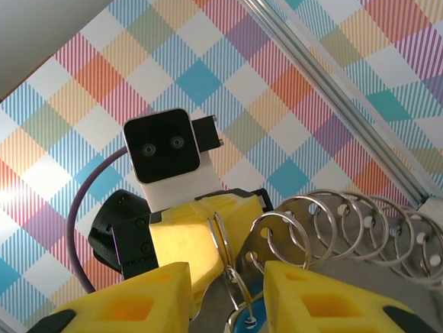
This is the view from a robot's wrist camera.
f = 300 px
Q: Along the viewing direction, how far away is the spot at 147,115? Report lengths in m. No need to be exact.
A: ~0.18 m.
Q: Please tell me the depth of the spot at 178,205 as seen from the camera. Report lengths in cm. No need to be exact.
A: ~16 cm.
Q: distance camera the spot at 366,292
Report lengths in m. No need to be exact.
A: ~0.07 m.
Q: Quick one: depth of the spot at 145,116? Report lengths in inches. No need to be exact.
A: ~7 in.
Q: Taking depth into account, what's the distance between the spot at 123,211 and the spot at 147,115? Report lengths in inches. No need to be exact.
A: ~4 in.
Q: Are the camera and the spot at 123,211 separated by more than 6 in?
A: Yes.
